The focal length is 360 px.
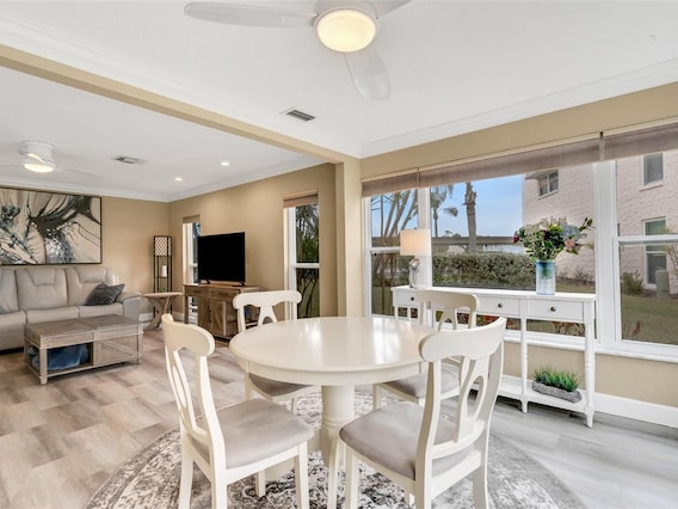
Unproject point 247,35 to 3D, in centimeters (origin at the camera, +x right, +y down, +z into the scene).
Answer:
(-51, -122, 197)

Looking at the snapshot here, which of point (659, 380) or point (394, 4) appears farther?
point (659, 380)

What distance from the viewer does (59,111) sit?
295cm

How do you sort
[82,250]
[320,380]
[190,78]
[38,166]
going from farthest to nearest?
[82,250] → [38,166] → [190,78] → [320,380]

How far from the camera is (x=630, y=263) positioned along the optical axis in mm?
2794

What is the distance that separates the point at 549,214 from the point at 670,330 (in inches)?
45.7

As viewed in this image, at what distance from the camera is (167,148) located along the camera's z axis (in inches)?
159

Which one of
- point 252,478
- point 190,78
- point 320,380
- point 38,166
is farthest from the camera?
point 38,166

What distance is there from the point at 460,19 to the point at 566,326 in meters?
2.51

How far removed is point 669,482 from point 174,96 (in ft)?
12.3

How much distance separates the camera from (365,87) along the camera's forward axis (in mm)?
2062

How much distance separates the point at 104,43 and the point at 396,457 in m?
2.60

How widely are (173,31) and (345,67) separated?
1.04 m

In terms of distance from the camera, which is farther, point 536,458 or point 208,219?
point 208,219

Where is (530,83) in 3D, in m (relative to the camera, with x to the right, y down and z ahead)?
(1.39, -1.25, 2.65)

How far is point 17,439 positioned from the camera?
2347 mm

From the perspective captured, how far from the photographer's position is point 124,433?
96.5 inches

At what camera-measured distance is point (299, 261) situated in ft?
16.1

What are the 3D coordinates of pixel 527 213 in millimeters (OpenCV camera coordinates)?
(1674, -368, 3246)

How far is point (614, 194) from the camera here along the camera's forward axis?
280cm

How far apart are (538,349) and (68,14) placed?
392 cm

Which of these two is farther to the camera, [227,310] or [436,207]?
[227,310]

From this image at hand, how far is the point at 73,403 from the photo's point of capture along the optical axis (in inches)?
116
